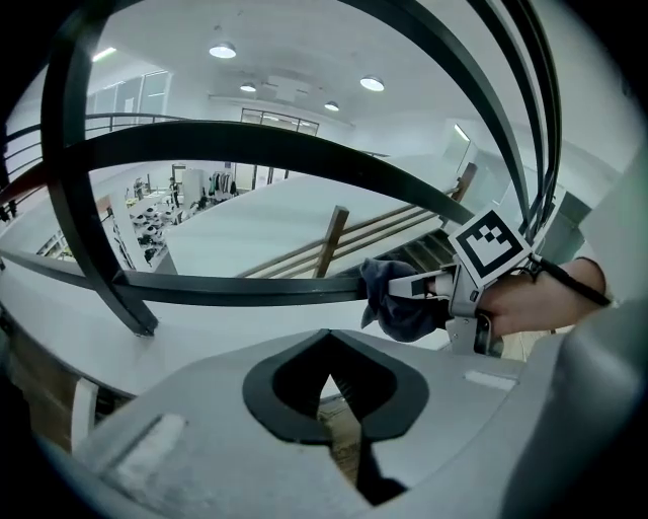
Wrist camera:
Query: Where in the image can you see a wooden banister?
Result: 334,238
